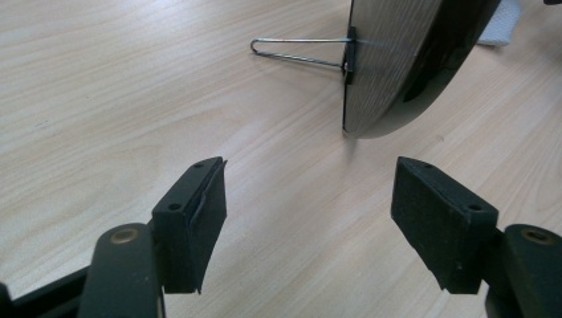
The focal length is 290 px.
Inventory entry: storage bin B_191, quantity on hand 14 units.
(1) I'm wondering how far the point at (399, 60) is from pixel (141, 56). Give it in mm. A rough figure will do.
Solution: 171
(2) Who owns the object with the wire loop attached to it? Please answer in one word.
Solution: Unknown.
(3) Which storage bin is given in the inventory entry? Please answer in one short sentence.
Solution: The storage bin given in the entry is B_191.
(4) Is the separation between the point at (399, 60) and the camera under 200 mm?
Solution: yes
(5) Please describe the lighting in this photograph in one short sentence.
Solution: The surface is evenly lit, with a brighter sheen towards the upper left.
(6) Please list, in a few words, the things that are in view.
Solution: Dark gripper jaws, a dark curved object with a wire loop, pale fabric, a wood-grain surface.
